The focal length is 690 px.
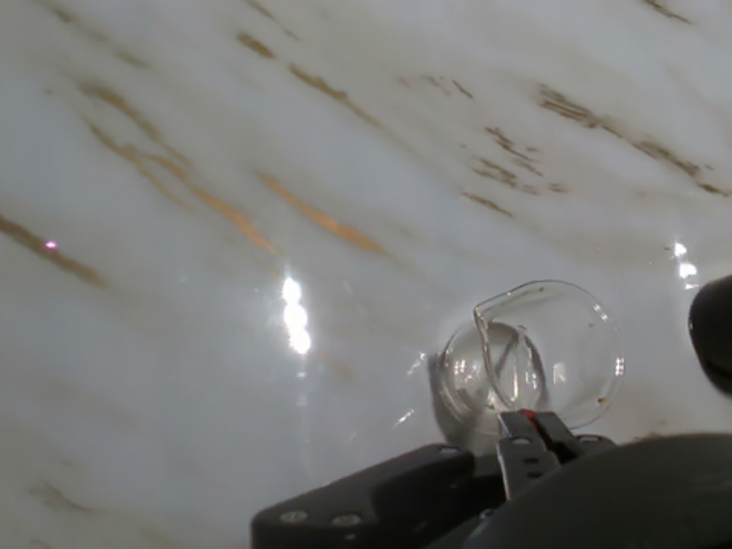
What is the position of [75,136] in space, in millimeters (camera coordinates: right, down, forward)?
(-130, -62, 323)

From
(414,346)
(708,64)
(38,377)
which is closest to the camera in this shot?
(38,377)

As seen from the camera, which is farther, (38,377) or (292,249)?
(292,249)

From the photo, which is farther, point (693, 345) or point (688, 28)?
point (688, 28)

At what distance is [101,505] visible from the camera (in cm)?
29.0

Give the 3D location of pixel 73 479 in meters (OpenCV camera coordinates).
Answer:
(-0.118, 0.084, 0.291)

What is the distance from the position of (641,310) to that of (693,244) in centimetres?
5.1

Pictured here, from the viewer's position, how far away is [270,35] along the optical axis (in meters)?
0.351

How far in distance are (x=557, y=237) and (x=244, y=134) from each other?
16.6 centimetres

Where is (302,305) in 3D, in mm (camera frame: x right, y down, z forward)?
(-29, 15, 323)

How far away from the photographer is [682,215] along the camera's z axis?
0.370 m

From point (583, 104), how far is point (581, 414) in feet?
0.554

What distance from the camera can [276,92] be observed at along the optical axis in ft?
1.132

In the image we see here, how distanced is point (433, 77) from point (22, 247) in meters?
0.212

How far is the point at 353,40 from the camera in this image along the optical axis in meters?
0.359

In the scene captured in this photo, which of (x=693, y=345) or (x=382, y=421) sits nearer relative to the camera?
(x=382, y=421)

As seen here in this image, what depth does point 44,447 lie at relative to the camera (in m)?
0.292

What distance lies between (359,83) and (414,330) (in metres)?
0.130

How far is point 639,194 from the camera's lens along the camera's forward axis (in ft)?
1.209

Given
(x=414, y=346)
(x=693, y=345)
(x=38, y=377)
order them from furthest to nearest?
(x=693, y=345) > (x=414, y=346) > (x=38, y=377)

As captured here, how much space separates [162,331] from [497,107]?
8.02 inches

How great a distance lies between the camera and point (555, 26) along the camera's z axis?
0.384 metres

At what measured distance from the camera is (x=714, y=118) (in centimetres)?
38.9
